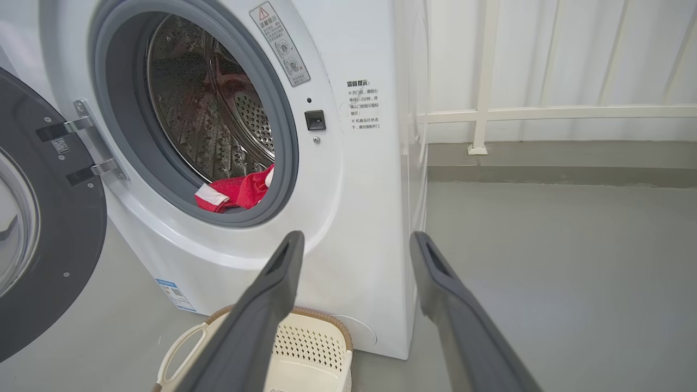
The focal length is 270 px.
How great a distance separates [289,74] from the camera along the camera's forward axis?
0.953 feet

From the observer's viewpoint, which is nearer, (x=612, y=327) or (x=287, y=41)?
(x=287, y=41)

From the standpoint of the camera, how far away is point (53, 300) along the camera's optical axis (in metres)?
0.405

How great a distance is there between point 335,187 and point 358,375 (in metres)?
0.397

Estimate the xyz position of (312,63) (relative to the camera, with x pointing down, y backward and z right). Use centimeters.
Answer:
(-15.8, -27.6, -3.7)

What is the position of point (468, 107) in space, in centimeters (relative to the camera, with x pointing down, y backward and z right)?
(-46.9, -114.6, 51.5)

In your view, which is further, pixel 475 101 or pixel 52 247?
pixel 475 101

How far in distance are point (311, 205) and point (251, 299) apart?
0.313 m

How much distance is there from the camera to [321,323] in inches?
19.20

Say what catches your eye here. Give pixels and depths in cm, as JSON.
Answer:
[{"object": "white railing", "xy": [484, 108], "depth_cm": 107.5}]

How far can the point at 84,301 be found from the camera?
814mm

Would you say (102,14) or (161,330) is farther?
(161,330)

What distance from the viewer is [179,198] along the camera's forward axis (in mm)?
471

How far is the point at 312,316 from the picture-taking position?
487 millimetres

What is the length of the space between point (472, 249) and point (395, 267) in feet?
1.648

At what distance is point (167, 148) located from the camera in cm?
50.2

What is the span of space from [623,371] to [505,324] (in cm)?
20.5

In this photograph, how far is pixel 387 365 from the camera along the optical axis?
0.534 meters
